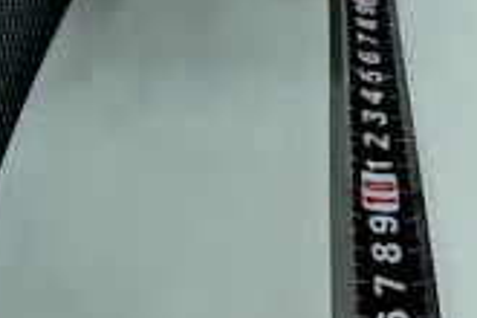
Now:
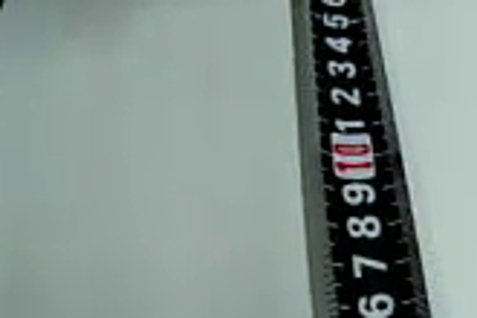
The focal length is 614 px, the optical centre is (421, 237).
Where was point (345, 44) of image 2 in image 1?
[378, 96]
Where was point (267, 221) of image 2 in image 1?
[294, 242]
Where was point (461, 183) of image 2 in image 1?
[472, 222]
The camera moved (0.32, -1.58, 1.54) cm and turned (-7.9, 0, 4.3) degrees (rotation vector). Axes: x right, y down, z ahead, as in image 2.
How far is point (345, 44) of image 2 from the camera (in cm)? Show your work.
Same point in image 1: (378, 96)
Lens distortion: too large to triangulate
Depth by eye ≈ 16.9 cm
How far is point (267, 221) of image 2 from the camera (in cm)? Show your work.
Same point in image 1: (294, 242)
Lens distortion: small
Without the rotation = (294, 242) rotated by (7.9, 0, -4.3) degrees = (291, 167)
Disparity in y = 167 - 221 = -54 px
Pixels from centre = 167 - 237 = -70 px
Depth = (focal length * move down - pixels from centre * move ahead) / disparity = (614 * (-1.58) - (-70) * 1.54) / (-54) = (-970.12 - (-107.8)) / (-54) = -862.32 / (-54) = 16.0 cm
